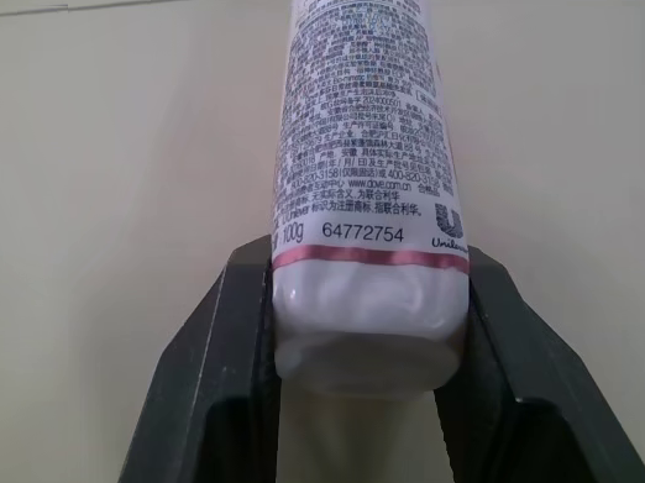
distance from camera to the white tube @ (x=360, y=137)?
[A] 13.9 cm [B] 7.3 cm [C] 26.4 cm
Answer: B
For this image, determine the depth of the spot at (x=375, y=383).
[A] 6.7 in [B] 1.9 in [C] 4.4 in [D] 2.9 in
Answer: D
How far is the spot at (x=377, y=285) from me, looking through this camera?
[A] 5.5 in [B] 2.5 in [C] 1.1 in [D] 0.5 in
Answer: B
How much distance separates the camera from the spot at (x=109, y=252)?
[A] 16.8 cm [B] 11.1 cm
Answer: B
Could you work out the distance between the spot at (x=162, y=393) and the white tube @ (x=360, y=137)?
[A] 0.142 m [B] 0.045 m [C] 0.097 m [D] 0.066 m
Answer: B
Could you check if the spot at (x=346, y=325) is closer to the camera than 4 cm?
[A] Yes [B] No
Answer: B
